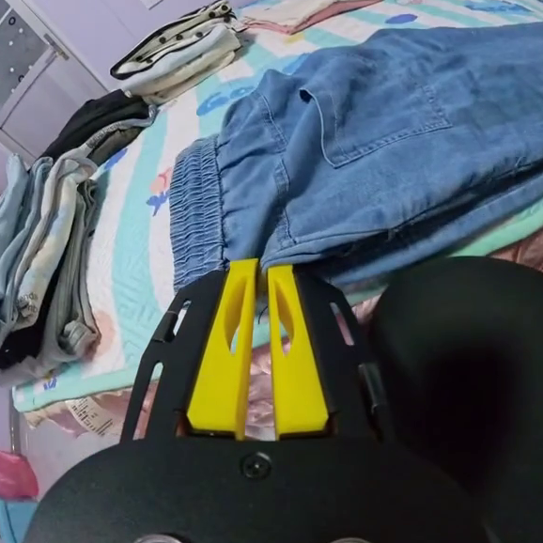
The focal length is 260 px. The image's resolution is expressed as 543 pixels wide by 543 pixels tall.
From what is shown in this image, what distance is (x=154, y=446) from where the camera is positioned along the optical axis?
0.049 metres

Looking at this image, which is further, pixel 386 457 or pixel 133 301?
pixel 133 301

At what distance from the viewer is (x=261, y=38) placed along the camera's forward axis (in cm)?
66.2

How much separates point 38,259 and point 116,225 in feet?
0.482

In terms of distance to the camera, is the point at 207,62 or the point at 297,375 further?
the point at 207,62

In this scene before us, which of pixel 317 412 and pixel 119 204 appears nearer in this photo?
pixel 317 412

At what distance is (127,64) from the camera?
56.4cm

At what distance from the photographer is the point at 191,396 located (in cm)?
6.7

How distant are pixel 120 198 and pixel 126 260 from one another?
182 millimetres

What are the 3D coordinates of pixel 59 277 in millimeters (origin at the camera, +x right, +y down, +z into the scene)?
(-346, 13, 348)

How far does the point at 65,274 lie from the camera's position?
35.4 cm

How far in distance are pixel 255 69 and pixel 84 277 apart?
0.624m

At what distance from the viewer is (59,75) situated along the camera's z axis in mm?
1219

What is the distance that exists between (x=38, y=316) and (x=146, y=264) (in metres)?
0.199

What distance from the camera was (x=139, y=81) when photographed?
1.945 ft

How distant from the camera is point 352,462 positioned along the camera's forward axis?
0.158ft

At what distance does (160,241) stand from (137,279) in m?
0.060

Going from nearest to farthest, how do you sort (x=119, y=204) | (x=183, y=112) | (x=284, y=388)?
(x=284, y=388) → (x=119, y=204) → (x=183, y=112)

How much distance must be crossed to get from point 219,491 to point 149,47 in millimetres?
959

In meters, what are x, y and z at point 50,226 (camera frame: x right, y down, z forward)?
(-0.381, -0.074, 0.354)

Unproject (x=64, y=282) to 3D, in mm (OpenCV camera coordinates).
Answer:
(-332, 20, 346)

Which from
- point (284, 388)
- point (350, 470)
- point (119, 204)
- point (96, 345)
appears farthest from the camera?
point (119, 204)

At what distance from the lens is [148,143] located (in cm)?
55.6
